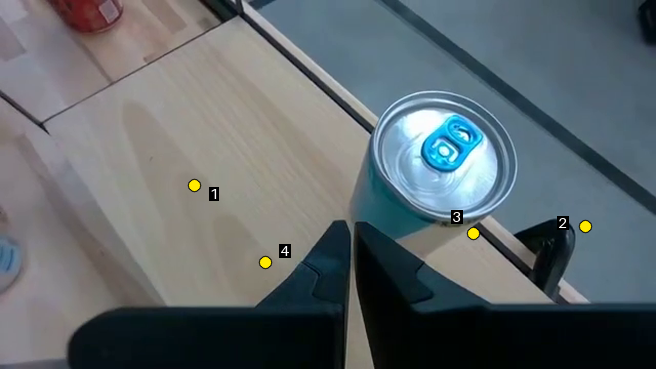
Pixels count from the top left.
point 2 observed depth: 117.8 centimeters
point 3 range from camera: 24.5 centimeters
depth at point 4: 23.0 centimeters
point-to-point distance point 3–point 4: 15.2 centimeters
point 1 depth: 25.2 centimeters
